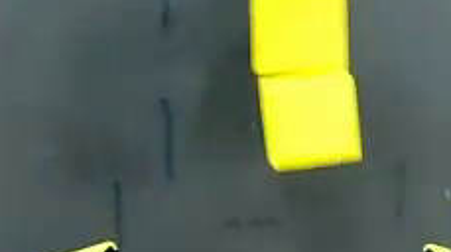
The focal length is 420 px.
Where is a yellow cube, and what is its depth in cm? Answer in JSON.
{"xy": [312, 128], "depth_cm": 13.9}
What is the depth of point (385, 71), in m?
0.230
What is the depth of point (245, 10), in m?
0.226
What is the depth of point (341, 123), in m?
0.139
